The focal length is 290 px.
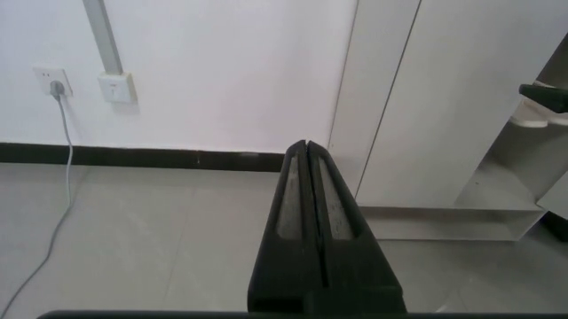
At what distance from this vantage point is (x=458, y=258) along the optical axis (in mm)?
585

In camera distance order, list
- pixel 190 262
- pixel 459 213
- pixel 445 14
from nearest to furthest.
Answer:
pixel 445 14
pixel 190 262
pixel 459 213

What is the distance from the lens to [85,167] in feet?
2.127

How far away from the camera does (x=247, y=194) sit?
637 mm

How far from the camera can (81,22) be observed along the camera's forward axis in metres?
0.482

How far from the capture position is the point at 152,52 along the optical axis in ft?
1.698

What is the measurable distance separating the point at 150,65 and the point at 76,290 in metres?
0.406

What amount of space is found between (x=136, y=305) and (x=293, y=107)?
1.477 ft

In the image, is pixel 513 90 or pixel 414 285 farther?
pixel 414 285

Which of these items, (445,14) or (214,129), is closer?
(445,14)

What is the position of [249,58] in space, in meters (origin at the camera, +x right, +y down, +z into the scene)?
(-0.059, -0.188, 0.531)

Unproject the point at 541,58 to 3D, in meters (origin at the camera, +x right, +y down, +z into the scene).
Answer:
(0.319, -0.126, 0.353)

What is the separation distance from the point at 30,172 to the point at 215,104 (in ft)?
1.442

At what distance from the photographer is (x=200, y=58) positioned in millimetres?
527

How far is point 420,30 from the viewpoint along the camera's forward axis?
31.9cm

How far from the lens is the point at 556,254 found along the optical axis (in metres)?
0.616

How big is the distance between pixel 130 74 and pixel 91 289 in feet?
1.248

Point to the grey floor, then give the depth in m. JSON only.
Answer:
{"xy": [132, 249], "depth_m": 0.529}
